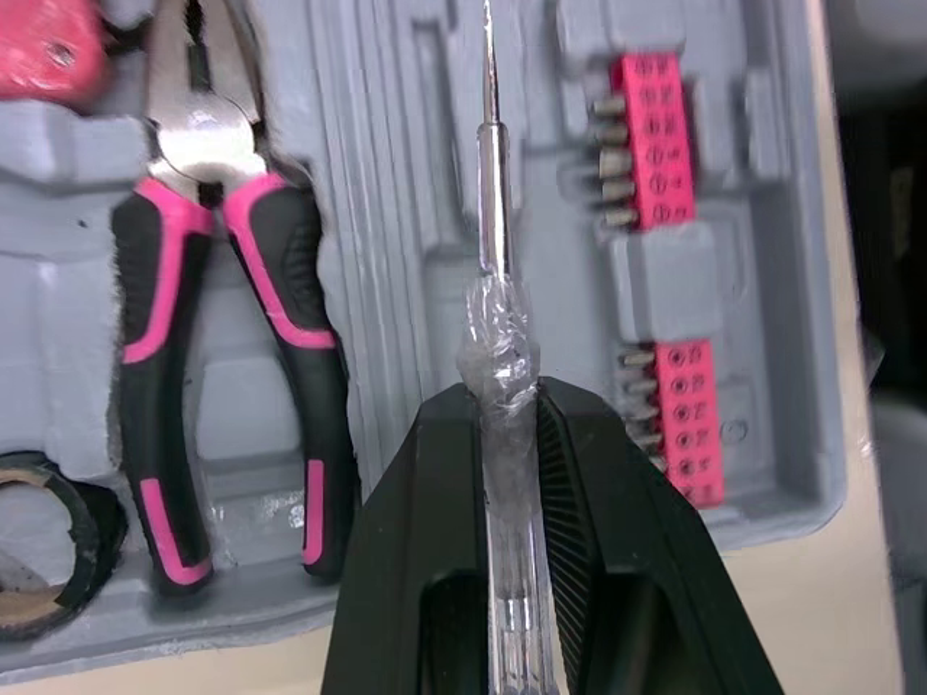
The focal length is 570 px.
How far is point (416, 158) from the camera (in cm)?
14.6
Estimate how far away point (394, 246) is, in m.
0.14
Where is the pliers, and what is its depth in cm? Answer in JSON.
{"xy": [204, 94], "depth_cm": 13.9}
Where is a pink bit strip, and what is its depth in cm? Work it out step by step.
Location: (184, 217)
Opposite edges: (163, 345), (174, 193)
Apparent size = √((174 - 163)² + (345 - 193)²) = 152 px
Physical size ≈ 3.6 cm
Depth = focal length × physical size / apparent size = 570 × 3.6 / 152 = 13.5 cm
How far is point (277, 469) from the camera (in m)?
0.15
